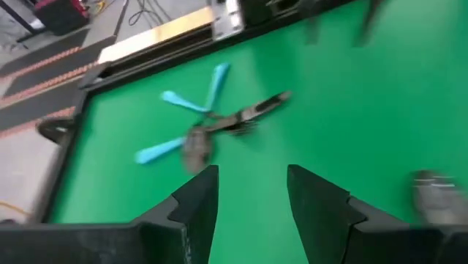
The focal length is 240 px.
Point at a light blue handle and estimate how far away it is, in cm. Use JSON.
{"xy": [150, 153], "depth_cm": 33.8}
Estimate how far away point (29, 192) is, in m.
1.621
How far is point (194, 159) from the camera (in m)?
0.307
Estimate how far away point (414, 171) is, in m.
0.215
